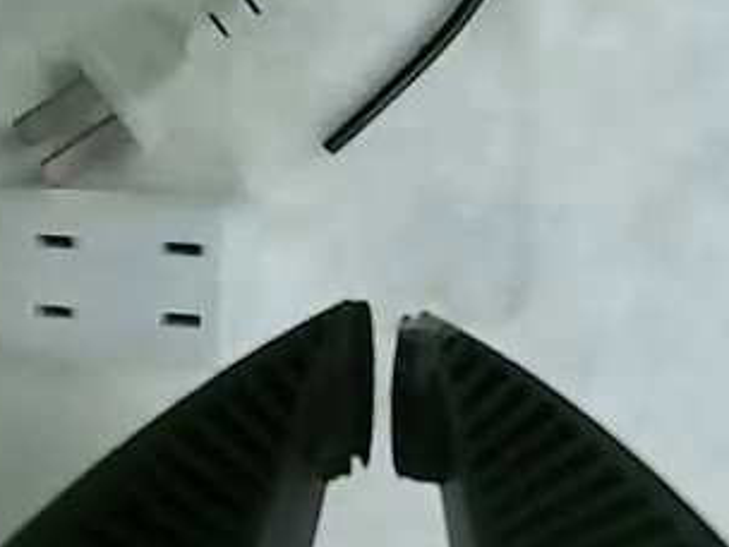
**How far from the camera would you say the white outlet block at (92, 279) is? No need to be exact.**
0.20 m

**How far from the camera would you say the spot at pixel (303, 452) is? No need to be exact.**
0.12 m

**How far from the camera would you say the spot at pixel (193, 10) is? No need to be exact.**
0.19 m

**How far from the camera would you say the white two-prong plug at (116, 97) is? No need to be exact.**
0.20 m

